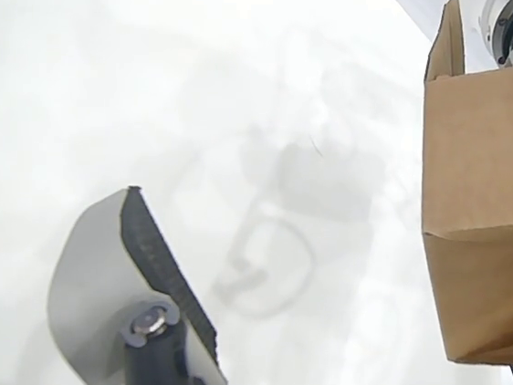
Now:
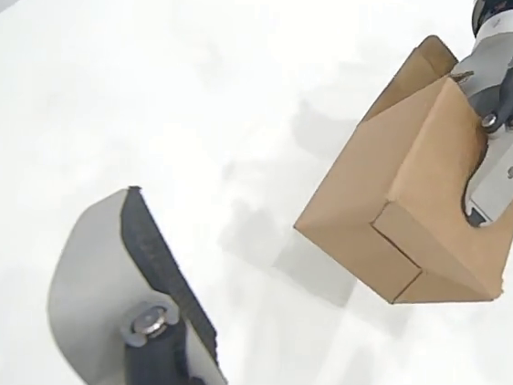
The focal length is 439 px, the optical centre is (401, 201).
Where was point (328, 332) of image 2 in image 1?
hidden
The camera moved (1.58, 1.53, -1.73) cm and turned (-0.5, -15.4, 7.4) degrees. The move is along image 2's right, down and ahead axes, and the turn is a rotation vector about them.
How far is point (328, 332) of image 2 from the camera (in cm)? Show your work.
Same point in image 1: hidden, so can't triangulate
Depth ≈ 28.6 cm
